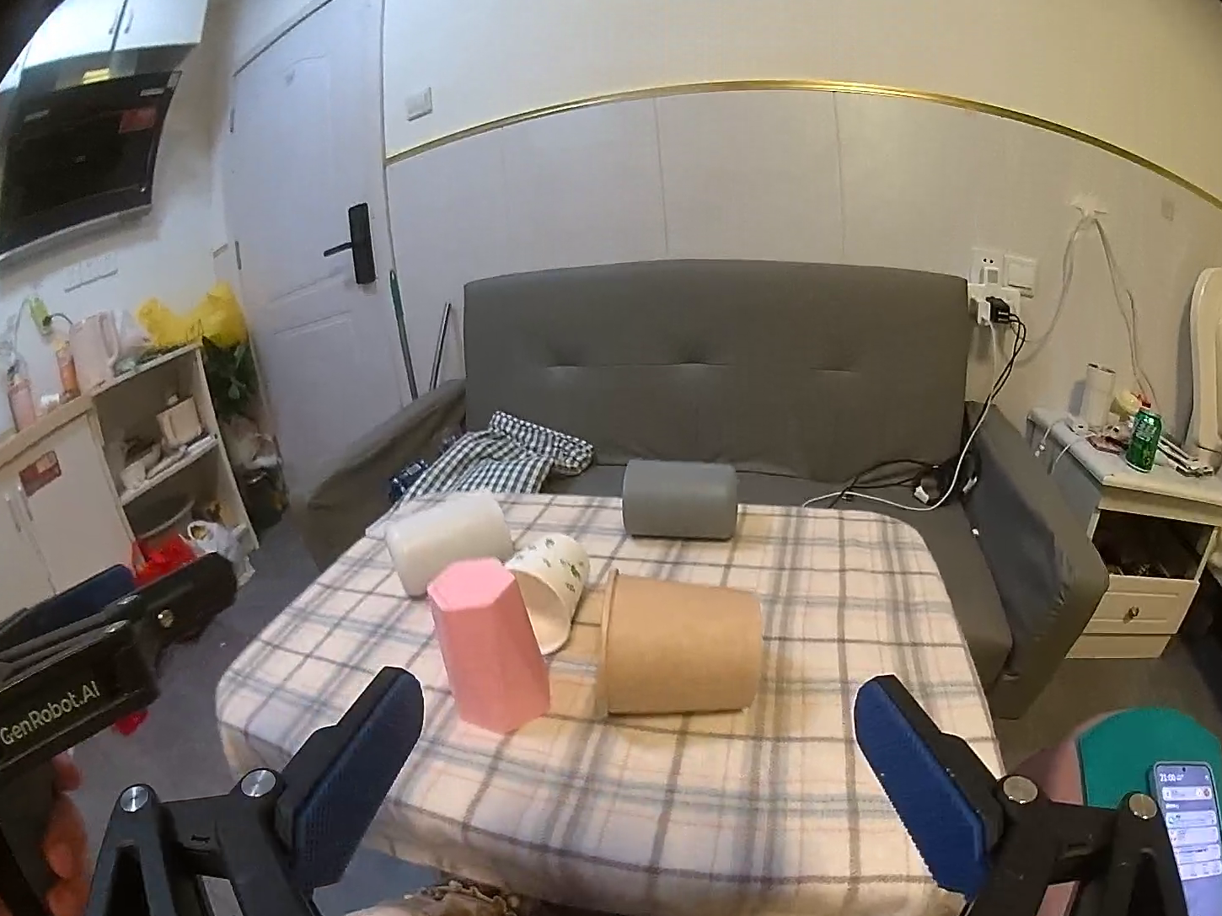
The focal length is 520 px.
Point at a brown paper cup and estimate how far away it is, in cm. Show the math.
Location: (676, 648)
Endpoints: (601, 641), (761, 652)
Apparent size = sqrt((761 - 601)**2 + (652 - 641)**2) = 160 px
Physical size ~ 8.7 cm
Depth = focal length * physical size / apparent size = 520 * 8.7 / 160 = 28.3 cm
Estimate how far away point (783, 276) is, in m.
0.927
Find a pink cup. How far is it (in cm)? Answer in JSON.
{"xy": [494, 663], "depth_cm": 27.8}
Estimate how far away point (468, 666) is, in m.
0.277
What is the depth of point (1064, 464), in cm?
80.4
